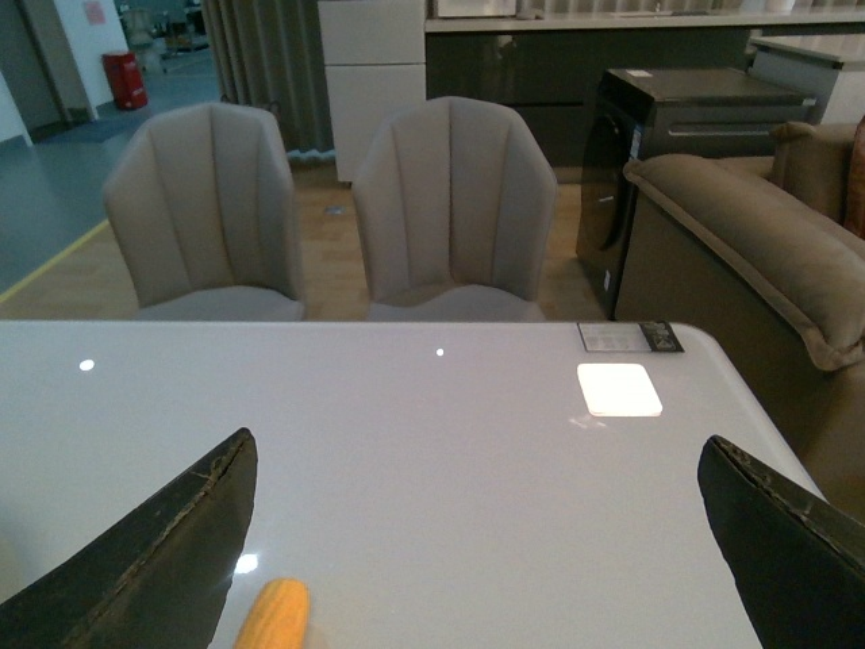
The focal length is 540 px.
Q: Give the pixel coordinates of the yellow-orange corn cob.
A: (270, 615)
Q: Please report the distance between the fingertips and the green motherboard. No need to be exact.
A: I'd need a view that shows the green motherboard, and this one doesn't.
